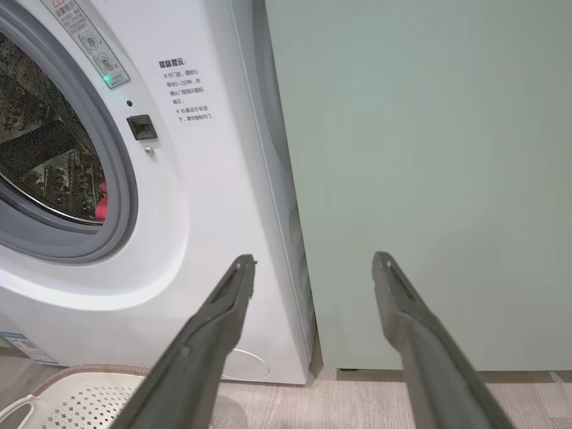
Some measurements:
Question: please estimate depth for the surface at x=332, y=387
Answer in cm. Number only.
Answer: 52

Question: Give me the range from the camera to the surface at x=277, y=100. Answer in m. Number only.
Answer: 0.24

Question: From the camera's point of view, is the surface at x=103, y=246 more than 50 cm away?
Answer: No

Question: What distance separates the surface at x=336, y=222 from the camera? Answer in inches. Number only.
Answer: 12

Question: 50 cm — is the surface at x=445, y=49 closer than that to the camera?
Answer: Yes

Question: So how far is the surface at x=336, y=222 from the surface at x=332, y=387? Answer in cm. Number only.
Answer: 38

